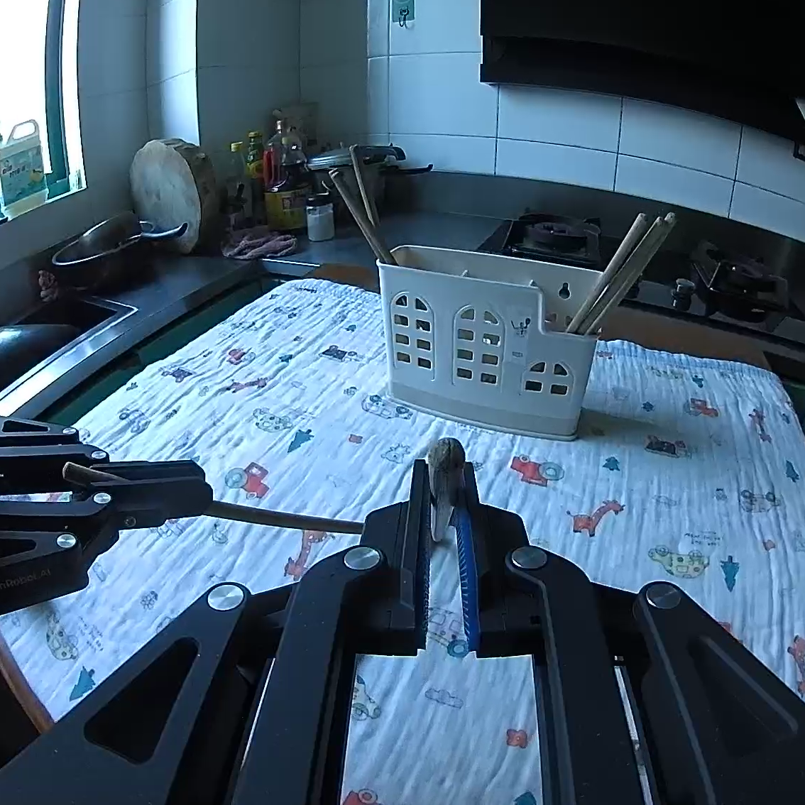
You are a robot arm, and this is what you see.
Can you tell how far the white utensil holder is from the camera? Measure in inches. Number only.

14.5

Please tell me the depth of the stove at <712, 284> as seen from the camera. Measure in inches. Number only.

29.9

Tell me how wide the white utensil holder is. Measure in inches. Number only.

7.3

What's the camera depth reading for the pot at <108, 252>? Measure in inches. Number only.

28.4

